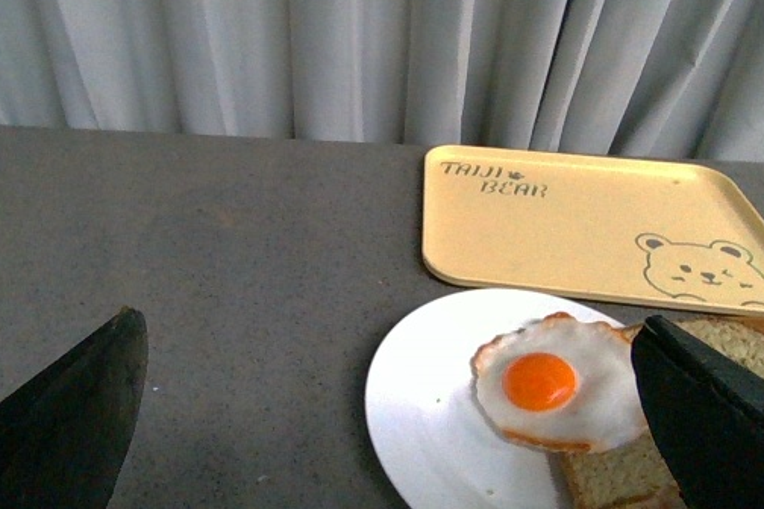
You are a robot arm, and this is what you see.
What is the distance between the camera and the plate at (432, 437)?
Roughly 36 cm from the viewpoint.

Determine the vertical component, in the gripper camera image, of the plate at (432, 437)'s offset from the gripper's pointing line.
Move 23 cm down.

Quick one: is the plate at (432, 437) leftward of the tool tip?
No

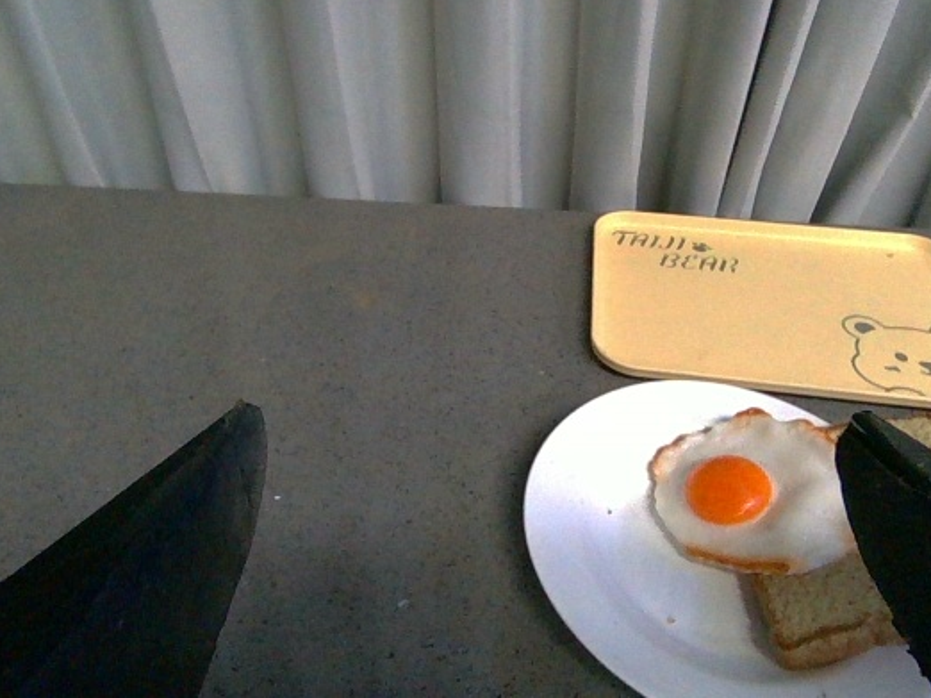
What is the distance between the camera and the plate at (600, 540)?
Roughly 37 cm from the viewpoint.

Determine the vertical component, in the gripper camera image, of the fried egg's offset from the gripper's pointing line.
Move 20 cm down.

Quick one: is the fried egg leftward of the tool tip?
No

